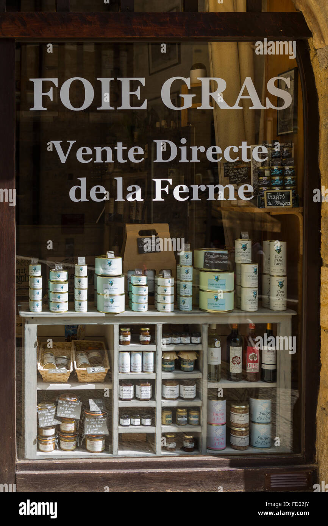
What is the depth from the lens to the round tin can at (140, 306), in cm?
340.0
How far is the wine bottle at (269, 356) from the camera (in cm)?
352.7
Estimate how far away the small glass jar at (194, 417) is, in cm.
347.5
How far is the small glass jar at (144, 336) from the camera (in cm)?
341.8
